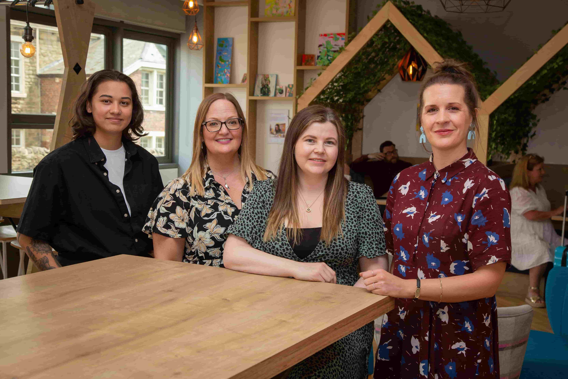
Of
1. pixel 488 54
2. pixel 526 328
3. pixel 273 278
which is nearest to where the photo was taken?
pixel 273 278

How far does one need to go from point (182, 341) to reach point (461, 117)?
1.15 m

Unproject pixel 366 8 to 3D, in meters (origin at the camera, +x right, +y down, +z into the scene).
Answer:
(0.98, -2.16, 6.43)

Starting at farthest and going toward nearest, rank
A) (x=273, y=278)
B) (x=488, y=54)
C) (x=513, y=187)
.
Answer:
(x=488, y=54) → (x=513, y=187) → (x=273, y=278)

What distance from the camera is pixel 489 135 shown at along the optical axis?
4094 mm

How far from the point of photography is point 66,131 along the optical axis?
3381mm

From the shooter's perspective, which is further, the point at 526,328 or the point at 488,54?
the point at 488,54

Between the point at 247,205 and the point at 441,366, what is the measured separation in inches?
33.6

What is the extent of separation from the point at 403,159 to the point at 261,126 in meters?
1.83

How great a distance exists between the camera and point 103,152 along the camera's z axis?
2.34m

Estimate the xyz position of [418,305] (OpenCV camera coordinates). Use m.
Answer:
(0.46, 0.39, 1.82)

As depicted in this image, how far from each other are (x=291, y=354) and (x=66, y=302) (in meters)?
0.64

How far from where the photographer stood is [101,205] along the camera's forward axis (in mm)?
2266

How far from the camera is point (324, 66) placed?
5.36 metres

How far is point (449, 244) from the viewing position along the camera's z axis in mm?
1713

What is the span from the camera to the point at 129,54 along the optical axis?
22.8 ft

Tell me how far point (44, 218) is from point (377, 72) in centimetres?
393

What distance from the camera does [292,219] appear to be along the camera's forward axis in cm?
190

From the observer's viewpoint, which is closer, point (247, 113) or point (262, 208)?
point (262, 208)

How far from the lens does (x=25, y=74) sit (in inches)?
228

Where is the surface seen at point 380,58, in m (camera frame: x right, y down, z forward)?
(0.96, -1.30, 5.38)

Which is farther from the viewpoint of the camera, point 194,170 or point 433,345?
point 194,170

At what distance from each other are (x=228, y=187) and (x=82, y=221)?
0.62 meters
